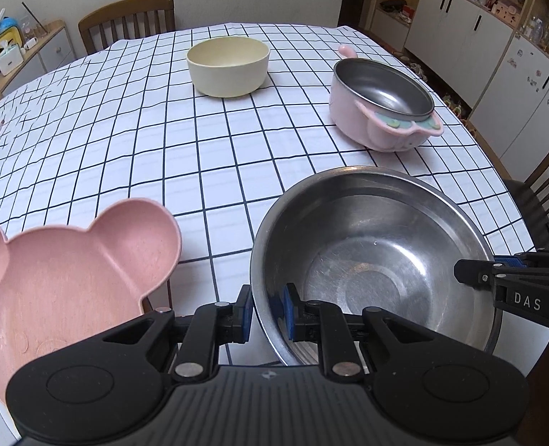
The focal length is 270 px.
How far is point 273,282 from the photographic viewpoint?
6.35 inches

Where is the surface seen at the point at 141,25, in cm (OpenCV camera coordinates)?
(-56.1, -84.8, 80.5)

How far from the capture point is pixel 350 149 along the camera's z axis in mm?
295

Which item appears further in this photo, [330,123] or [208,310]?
[330,123]

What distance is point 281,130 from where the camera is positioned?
302 mm

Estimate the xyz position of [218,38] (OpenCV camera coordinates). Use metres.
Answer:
(-0.081, -0.272, 0.323)

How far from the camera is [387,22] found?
2.011 metres

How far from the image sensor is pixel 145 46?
430 mm

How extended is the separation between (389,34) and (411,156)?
2.759 m

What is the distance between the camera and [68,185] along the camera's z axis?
9.69 inches

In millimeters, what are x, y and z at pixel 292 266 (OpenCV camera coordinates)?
(13, 30, 186)

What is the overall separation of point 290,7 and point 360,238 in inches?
49.35

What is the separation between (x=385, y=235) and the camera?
21.4 cm

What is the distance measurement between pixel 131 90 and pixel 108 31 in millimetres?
909

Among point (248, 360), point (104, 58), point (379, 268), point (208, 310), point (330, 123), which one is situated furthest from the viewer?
point (104, 58)

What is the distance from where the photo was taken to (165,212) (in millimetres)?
168

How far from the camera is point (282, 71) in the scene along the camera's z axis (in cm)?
37.9

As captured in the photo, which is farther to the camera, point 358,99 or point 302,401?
point 358,99

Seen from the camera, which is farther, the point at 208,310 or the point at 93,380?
the point at 208,310

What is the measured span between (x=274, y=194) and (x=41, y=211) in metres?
0.273

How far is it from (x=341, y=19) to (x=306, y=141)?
3.081 metres

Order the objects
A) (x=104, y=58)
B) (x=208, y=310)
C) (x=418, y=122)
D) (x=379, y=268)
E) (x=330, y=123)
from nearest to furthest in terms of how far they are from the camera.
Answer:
(x=208, y=310) < (x=379, y=268) < (x=418, y=122) < (x=330, y=123) < (x=104, y=58)

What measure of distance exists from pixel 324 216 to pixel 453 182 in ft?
0.702
